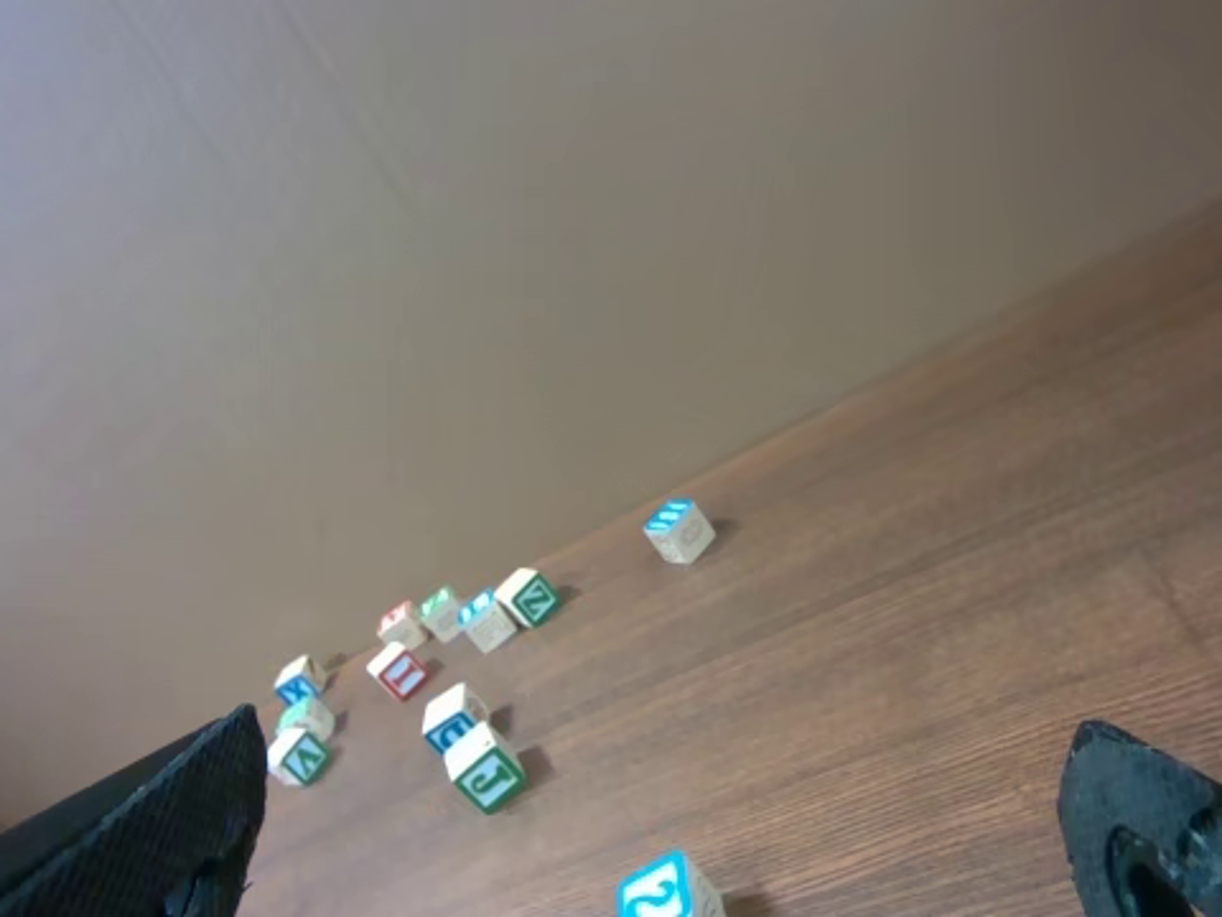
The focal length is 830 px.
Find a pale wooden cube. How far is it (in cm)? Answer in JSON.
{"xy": [454, 711], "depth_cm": 49.3}
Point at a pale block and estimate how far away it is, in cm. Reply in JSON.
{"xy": [301, 678], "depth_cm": 71.9}
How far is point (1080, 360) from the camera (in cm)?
47.9
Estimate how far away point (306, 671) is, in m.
0.729
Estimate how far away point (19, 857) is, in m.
0.062
